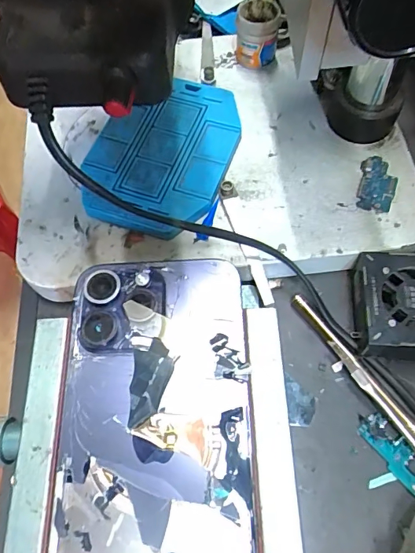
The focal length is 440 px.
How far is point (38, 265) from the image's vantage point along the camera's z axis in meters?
0.262

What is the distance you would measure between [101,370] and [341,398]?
0.136 meters

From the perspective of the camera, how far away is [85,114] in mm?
308

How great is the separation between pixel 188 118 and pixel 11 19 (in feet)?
0.420

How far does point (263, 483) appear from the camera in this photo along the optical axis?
16.4 centimetres

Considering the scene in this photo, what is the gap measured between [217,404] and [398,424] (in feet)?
0.379

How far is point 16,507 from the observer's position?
16.4cm

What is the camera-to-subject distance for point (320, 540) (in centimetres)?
21.7

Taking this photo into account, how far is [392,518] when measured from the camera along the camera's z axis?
0.219 metres

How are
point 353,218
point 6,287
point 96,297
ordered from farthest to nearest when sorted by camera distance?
point 6,287 > point 353,218 > point 96,297

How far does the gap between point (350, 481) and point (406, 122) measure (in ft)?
0.827

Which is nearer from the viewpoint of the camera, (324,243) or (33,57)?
(33,57)

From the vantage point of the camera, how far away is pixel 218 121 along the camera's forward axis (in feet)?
0.947

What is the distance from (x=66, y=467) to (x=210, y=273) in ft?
0.330

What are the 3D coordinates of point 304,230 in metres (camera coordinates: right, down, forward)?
(0.058, -0.028, 0.263)

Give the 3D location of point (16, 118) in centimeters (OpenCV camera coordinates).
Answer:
(-57.7, -47.9, 132.5)

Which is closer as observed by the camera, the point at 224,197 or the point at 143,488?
the point at 143,488

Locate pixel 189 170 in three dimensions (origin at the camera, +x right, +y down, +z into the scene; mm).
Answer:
(-12, -67, 274)

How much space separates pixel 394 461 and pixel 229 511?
11.2 centimetres

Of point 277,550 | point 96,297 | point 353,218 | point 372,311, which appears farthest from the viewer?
point 353,218

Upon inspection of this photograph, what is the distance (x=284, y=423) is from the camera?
0.172 m

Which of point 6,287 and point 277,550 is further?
point 6,287

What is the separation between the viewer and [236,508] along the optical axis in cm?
16.1
